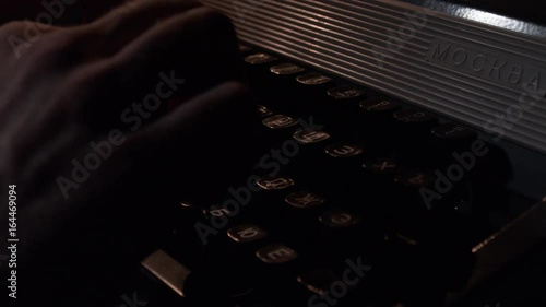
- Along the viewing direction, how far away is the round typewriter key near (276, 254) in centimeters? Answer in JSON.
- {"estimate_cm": 31.8}
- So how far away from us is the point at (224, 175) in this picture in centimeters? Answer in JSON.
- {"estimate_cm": 30.9}
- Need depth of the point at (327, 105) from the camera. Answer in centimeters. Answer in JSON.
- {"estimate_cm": 39.1}
